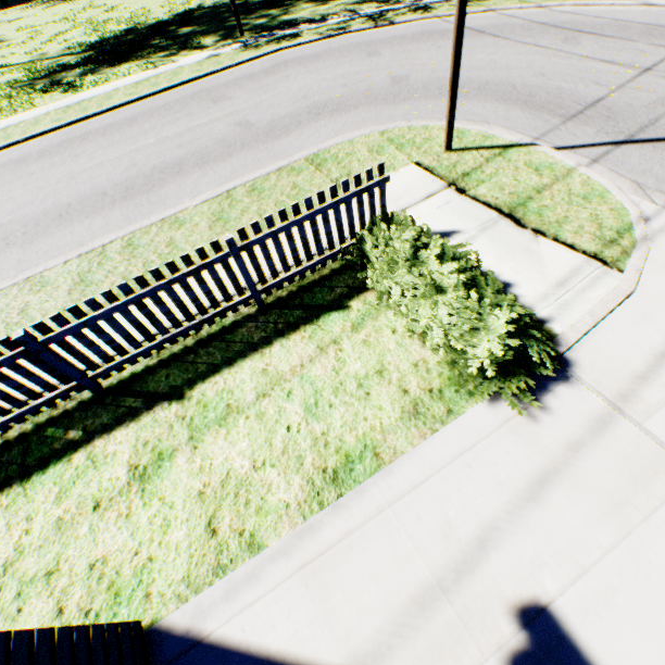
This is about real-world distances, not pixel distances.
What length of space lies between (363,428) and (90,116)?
1503cm

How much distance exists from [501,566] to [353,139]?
8174 mm

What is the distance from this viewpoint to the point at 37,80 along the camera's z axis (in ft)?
57.0

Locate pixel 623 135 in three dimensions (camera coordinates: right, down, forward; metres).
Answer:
(5.50, -3.73, 6.49)

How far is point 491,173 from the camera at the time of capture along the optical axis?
6281 millimetres

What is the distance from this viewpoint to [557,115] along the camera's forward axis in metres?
7.33

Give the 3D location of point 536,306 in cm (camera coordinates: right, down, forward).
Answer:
(260, -33, 440)

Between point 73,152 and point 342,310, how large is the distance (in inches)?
432

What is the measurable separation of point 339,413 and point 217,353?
2.00m

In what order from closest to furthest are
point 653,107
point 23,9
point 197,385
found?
point 197,385 → point 653,107 → point 23,9

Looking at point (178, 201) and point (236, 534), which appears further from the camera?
point (178, 201)

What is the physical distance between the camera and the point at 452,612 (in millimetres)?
2857

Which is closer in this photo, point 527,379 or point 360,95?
point 527,379

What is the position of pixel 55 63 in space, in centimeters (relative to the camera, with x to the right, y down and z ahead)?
(-1535, -1493, 1930)

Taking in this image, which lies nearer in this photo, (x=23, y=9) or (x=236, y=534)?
(x=236, y=534)

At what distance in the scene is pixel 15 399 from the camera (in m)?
4.37

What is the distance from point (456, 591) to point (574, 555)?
3.42 ft

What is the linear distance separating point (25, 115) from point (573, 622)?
20498 millimetres

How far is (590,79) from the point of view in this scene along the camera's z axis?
8041 millimetres

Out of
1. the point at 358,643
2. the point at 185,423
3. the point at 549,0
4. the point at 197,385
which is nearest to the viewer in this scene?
the point at 358,643

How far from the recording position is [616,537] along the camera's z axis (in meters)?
2.97

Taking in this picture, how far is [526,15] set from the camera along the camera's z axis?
11.6m

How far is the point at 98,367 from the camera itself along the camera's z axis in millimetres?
4671
